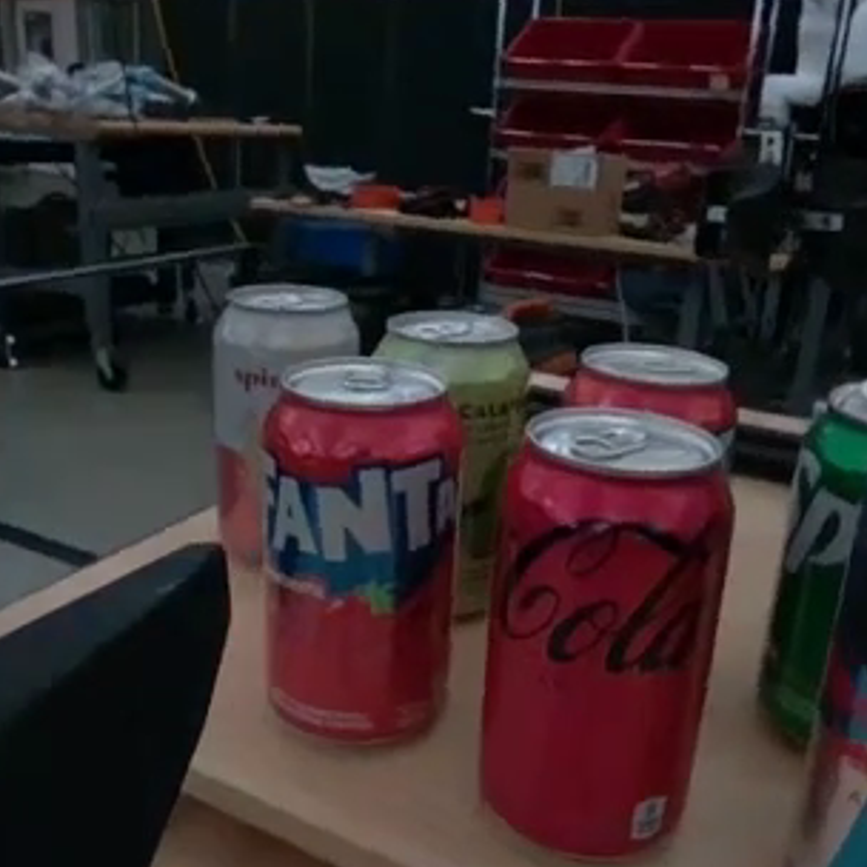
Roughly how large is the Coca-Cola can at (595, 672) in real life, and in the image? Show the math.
Actual span: about 12.7 cm
Edge pixels: (570, 853), (633, 413)
Apparent span = sqrt((633 - 570)^2 + (853 - 413)^2) = 444 px
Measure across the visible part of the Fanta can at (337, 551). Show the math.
Actual span: about 6.0 cm
Edge pixels: (266, 551), (454, 551)
Apparent span = 454 - 266 = 188 px
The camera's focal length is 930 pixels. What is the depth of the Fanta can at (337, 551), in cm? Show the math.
Distance from the camera = focal length * actual span / apparent span = 930 * 6.0 / 188 = 29.7 cm
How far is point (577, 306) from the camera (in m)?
3.421
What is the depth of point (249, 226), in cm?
360.1
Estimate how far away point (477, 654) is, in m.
0.379
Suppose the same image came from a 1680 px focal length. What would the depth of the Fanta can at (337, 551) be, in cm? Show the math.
Distance from the camera = focal length * actual span / apparent span = 1680 * 6.0 / 188 = 53.6 cm
